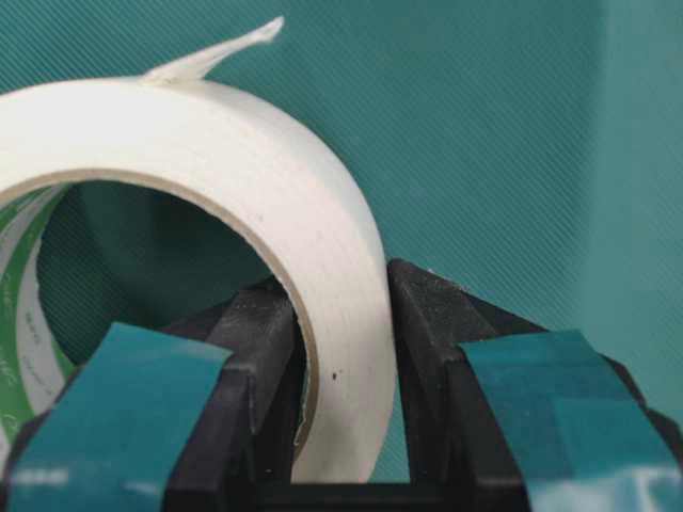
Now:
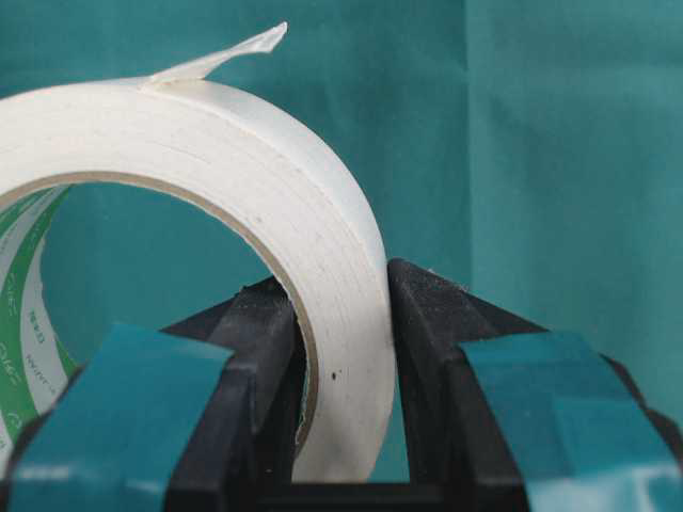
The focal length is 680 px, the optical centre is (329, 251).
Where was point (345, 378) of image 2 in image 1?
moved
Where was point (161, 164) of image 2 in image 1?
moved
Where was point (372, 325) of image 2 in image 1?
moved
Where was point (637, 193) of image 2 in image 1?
out of view
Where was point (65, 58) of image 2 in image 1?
out of view
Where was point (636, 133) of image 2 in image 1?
out of view
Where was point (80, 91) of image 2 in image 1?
moved
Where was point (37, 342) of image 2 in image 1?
moved
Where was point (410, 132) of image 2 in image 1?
out of view
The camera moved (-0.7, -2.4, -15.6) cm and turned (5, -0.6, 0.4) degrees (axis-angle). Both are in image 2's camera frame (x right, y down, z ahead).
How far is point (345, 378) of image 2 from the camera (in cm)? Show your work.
In image 1: it moved, so can't triangulate
Depth by eye ≈ 13.0 cm
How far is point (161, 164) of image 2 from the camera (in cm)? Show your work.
In image 1: it moved, so can't triangulate
Depth by eye ≈ 11.4 cm
